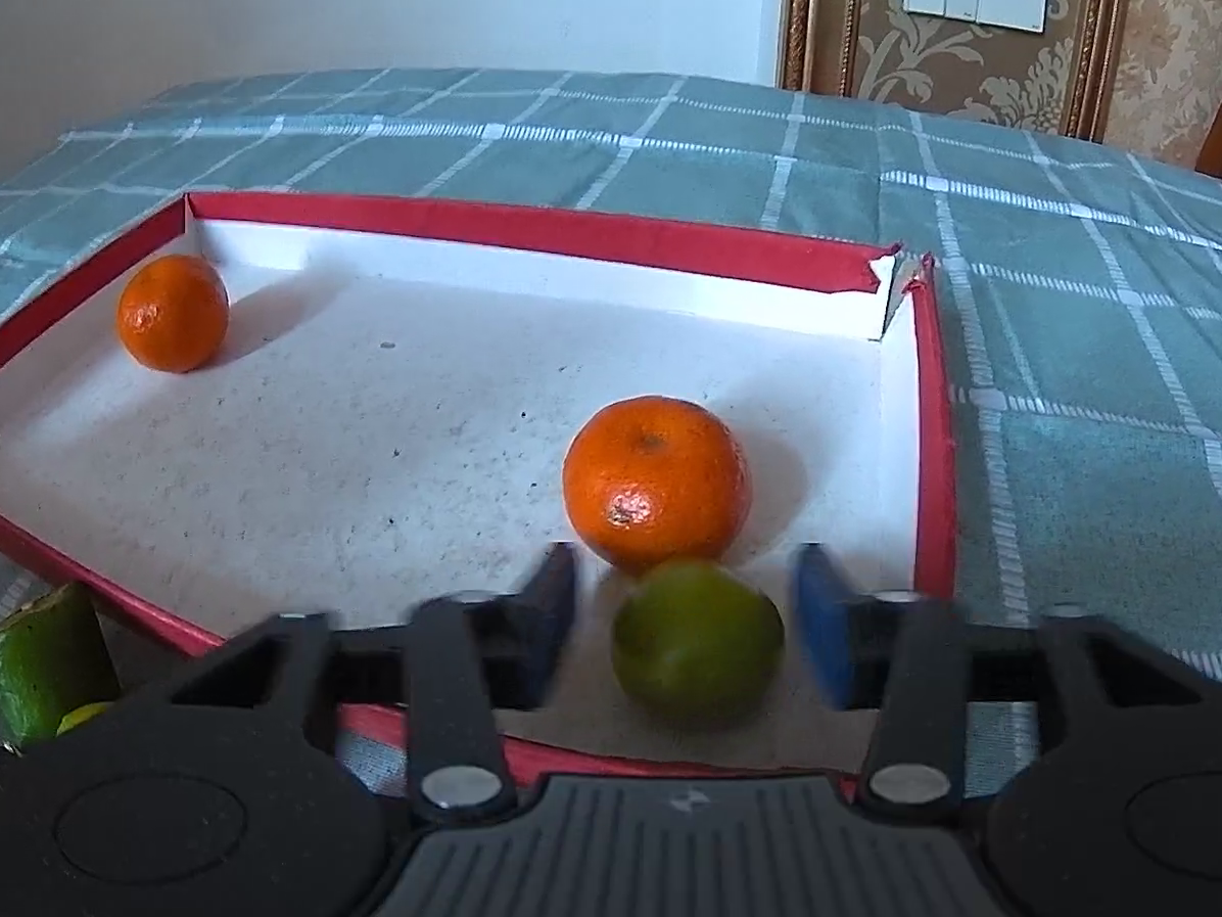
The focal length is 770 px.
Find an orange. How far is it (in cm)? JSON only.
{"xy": [657, 483], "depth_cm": 16.6}
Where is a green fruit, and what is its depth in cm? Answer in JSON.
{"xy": [698, 639], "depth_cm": 12.3}
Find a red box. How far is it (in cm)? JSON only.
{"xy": [936, 434], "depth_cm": 18.3}
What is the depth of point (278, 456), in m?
0.206
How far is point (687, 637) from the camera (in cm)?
12.3
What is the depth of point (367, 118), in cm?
47.7
